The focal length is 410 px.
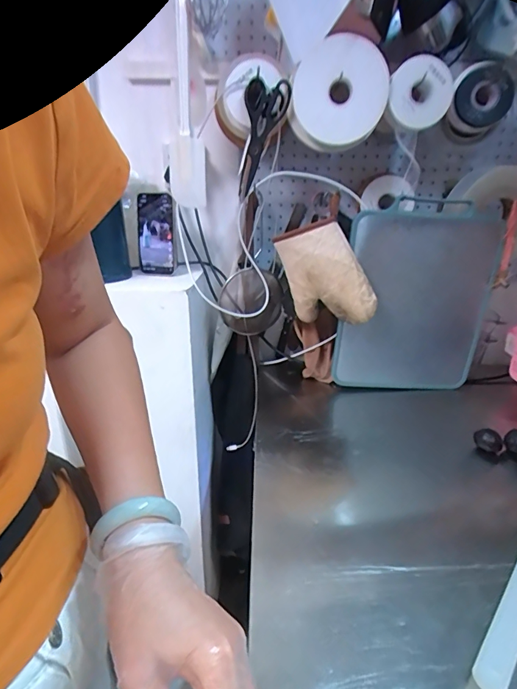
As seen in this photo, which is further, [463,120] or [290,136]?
[290,136]

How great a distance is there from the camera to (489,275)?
30.64 inches

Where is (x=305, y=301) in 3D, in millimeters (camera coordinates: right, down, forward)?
(92, -83, 802)

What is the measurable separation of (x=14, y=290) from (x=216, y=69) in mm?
864

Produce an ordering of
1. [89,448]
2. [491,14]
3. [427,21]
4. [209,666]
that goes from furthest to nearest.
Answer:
1. [491,14]
2. [427,21]
3. [89,448]
4. [209,666]

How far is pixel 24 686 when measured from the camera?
263 millimetres

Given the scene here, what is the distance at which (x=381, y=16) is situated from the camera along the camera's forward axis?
0.71 m

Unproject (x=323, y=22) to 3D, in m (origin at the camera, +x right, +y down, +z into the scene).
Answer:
(0.105, -0.523, 0.673)

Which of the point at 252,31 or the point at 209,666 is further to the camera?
the point at 252,31

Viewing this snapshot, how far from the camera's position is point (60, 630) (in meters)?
0.29

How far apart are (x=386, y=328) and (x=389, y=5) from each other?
57.7cm

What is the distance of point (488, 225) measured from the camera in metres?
0.77

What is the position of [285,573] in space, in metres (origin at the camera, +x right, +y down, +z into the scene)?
(0.053, 0.445, 0.805)

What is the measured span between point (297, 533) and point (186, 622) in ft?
2.09

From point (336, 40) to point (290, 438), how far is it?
666 mm

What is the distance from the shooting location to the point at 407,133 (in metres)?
0.78

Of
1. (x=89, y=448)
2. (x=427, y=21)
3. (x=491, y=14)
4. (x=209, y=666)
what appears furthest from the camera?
(x=491, y=14)

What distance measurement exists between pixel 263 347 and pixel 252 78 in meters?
0.57

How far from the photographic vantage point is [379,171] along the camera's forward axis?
905 mm

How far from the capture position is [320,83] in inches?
27.98

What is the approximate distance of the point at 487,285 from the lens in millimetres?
780

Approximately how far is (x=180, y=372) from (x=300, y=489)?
0.34 metres

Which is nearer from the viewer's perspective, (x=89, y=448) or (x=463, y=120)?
(x=89, y=448)
